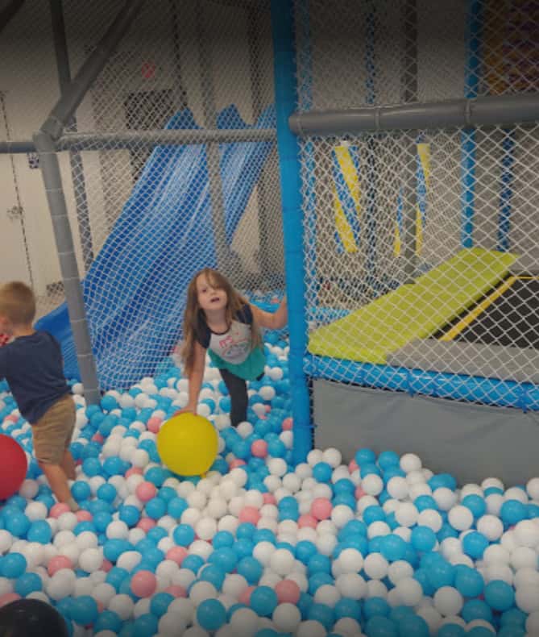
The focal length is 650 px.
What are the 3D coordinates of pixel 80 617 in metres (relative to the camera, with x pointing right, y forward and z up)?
(-0.53, 1.83, -0.84)

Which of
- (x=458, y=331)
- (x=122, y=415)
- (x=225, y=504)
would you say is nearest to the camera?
(x=225, y=504)

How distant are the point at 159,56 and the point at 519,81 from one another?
2.78 m

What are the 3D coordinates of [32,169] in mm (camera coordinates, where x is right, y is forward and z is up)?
(-2368, 6449, 1486)

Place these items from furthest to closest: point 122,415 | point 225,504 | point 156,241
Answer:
point 156,241 > point 122,415 > point 225,504

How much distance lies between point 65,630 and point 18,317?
1.30m

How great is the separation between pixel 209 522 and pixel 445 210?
3.72 metres

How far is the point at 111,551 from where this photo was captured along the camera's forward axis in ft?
7.09

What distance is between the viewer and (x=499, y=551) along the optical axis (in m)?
1.97

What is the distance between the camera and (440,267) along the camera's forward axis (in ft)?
13.9

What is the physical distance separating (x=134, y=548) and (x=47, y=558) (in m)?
0.29

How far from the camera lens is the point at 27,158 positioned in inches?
250

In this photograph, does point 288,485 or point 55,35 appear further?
point 55,35

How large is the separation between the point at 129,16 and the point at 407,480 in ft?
8.89

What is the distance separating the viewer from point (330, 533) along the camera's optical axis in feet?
7.21

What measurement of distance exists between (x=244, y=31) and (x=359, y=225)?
2.20 metres

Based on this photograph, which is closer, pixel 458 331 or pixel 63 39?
pixel 458 331

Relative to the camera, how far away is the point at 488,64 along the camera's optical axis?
4996mm

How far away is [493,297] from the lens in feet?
11.9

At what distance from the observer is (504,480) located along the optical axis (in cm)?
234

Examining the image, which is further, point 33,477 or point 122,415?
point 122,415

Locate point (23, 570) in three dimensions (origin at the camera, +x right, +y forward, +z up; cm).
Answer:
(-79, 206, -81)

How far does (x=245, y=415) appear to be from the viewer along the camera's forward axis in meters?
3.17
